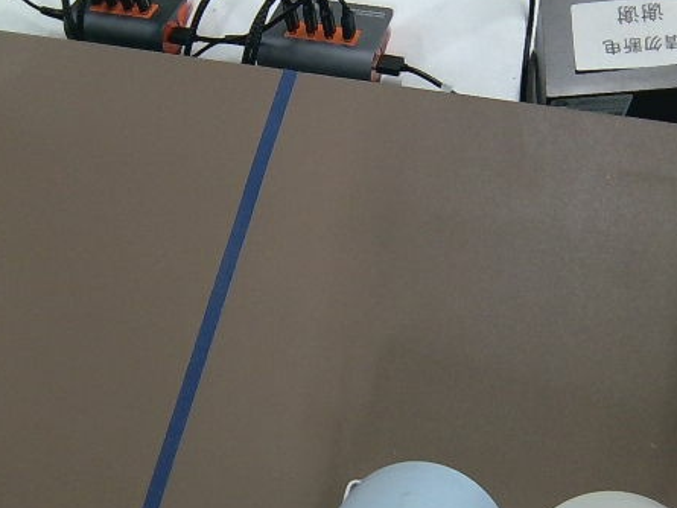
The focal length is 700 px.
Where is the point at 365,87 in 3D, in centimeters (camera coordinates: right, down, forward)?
(1.7, -10.2, 43.8)

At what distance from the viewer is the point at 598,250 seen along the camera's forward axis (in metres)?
0.381

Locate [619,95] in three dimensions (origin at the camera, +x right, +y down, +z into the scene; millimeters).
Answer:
(176, -100, 445)

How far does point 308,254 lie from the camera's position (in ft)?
1.358

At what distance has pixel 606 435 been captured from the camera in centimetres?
35.1

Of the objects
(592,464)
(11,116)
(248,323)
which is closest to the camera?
(592,464)

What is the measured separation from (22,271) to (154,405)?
129 mm

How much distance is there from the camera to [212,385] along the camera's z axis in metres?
0.402

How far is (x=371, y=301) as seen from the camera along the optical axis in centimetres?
39.7

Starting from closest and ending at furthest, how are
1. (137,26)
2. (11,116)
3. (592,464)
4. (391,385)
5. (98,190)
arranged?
(592,464), (391,385), (98,190), (11,116), (137,26)

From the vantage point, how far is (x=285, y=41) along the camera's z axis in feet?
1.780

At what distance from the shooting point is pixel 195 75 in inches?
18.36

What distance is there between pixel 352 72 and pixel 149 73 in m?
0.146

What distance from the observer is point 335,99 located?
0.440 m

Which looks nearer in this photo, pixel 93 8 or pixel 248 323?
pixel 248 323

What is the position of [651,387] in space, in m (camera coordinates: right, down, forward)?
(0.160, 0.068, 0.354)

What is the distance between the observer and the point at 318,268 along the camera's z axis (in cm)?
41.0

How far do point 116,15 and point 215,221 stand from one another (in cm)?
24.9

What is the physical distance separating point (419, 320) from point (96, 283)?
201 mm

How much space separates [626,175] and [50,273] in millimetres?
349

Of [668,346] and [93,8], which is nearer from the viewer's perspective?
[668,346]

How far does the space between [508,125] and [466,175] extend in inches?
1.53
